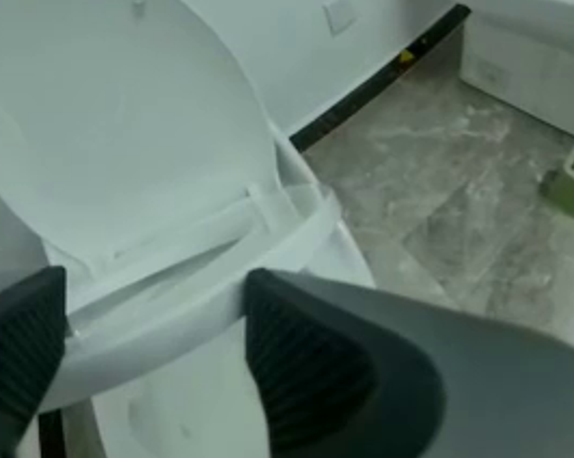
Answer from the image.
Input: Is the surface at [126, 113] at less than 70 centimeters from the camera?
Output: Yes.
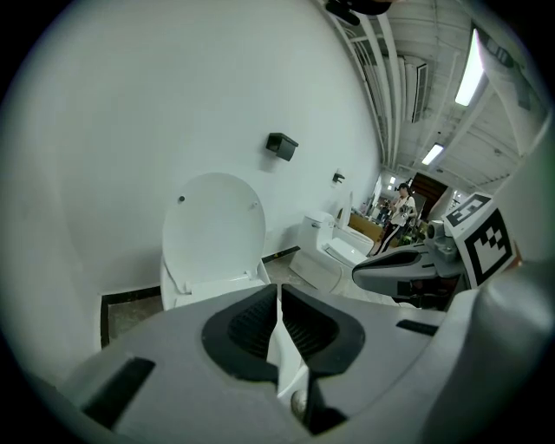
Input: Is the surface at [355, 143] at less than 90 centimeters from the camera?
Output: No.
